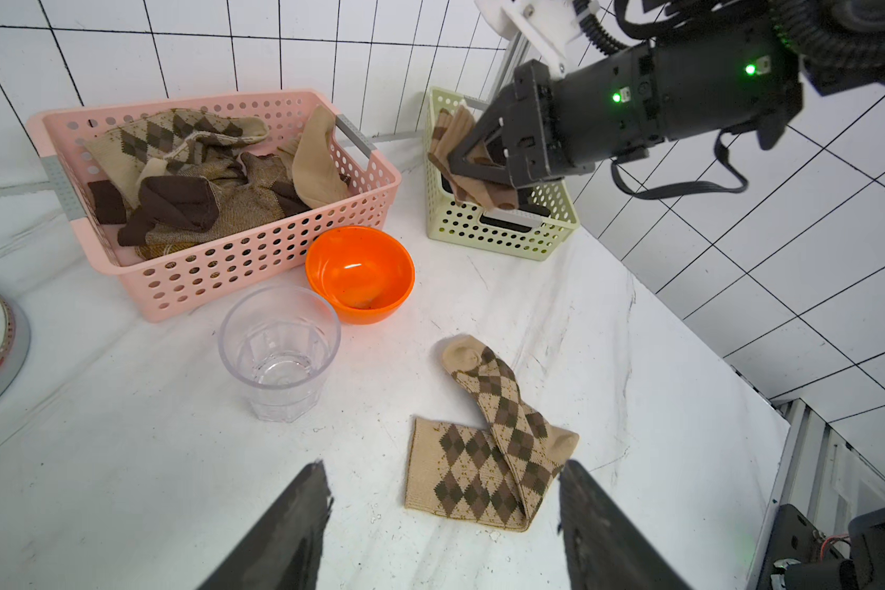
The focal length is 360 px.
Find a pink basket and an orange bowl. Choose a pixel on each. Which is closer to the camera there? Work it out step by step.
Pink basket: pixel (171, 282), depth ≈ 30.4 cm
Orange bowl: pixel (358, 265), depth ≈ 40.9 cm
Depths: 30.4 < 40.9
Closer to the camera: pink basket
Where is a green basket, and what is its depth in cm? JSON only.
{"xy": [453, 218], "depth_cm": 47.6}
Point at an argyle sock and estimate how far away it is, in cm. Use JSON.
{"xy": [478, 476], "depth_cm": 32.8}
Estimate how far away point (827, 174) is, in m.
0.450
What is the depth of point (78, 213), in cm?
27.8
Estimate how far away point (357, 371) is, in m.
0.355
